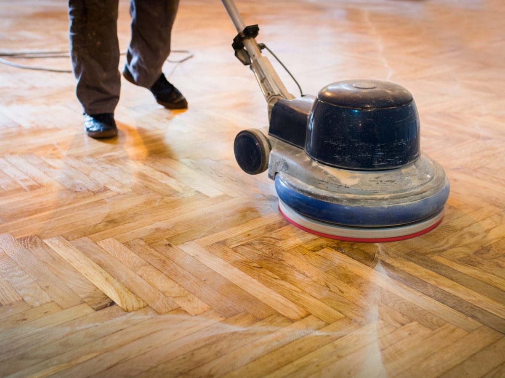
Question: How long do you think the circular polishing pad at (360,231) is? Use feet.
Answer: 1.2

Question: Let's figure out how wide the blue machine housing at (355,157) is. Use feet.
Answer: 1.5

Question: Camera distance of the circular polishing pad at (360,231)? Use feet.
Answer: 7.2

Question: which of the blue machine housing at (355,157) and the black leather shoe at (162,91) does the camera see from farther away
Answer: black leather shoe

